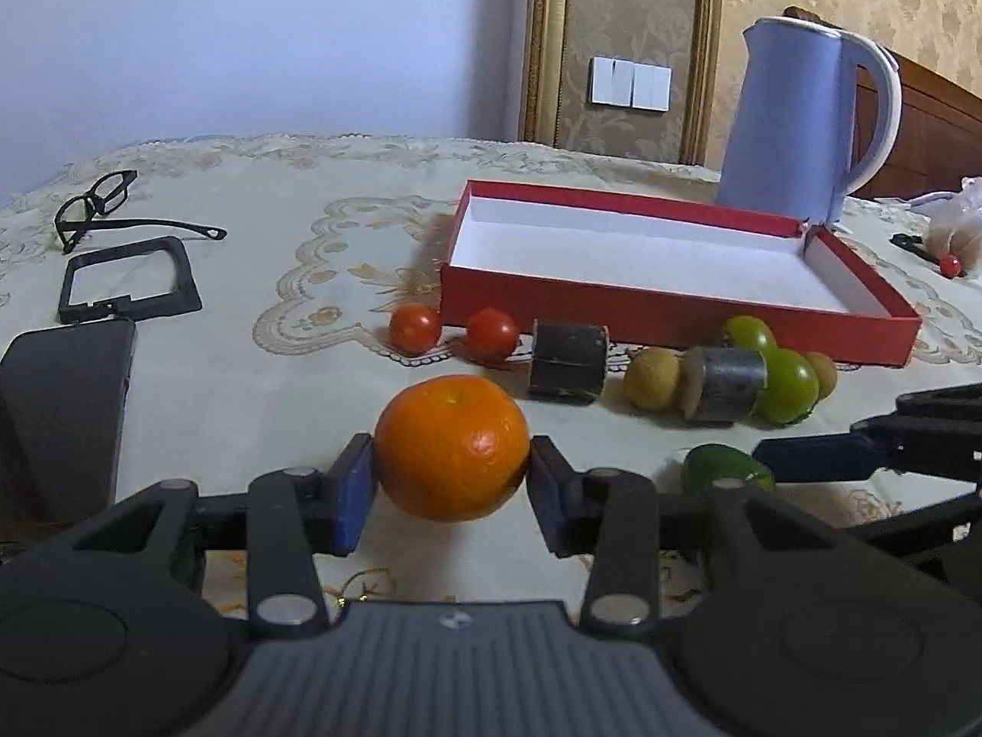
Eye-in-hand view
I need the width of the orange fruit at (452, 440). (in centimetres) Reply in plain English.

The real width of the orange fruit at (452, 440) is roughly 3.8 cm.

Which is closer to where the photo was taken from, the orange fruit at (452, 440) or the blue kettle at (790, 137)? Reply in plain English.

Checking the orange fruit at (452, 440) against the blue kettle at (790, 137), the one with less depth is the orange fruit.

